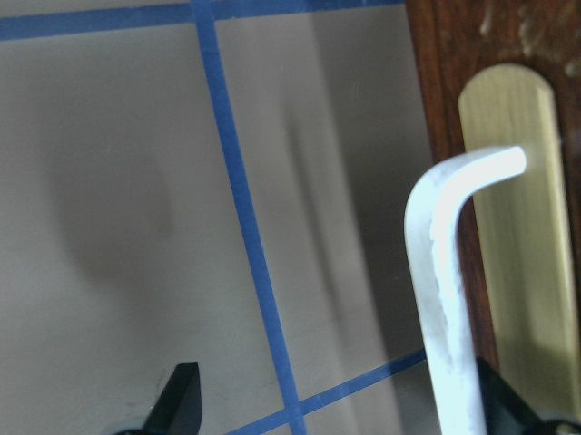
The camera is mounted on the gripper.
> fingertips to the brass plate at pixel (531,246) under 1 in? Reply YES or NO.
NO.
